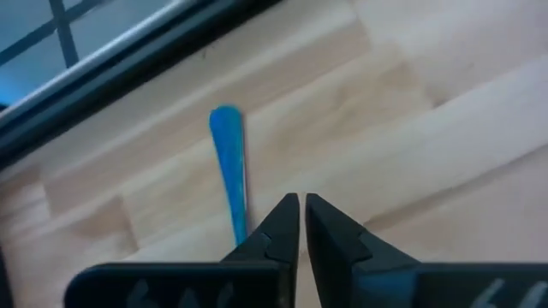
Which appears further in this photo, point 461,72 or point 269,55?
point 269,55

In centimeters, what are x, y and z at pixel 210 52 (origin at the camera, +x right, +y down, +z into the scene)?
(-4.2, -6.5, 17.3)

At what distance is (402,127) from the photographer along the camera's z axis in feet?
0.467

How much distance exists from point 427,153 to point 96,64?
0.201 meters

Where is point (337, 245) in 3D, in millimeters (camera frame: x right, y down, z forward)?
(15, 21, 66)

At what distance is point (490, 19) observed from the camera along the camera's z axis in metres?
0.138

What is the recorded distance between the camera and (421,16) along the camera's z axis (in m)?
0.146

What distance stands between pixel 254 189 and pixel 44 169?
15.9cm

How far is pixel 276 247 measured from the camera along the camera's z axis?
6.4 cm

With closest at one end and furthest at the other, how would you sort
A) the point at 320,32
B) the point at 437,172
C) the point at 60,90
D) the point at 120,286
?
1. the point at 120,286
2. the point at 437,172
3. the point at 320,32
4. the point at 60,90

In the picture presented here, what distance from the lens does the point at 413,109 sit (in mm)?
142

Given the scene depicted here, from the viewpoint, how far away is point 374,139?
0.145 m

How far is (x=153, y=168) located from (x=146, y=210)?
1.06 inches

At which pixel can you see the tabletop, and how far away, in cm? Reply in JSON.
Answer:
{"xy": [411, 111], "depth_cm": 14.2}

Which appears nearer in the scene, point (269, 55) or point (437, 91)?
point (437, 91)

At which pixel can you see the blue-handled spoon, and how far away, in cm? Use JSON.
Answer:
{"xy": [229, 167], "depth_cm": 16.1}

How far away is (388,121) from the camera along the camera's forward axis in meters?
0.144

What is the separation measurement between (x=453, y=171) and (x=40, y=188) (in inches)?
10.30

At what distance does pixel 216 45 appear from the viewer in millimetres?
173
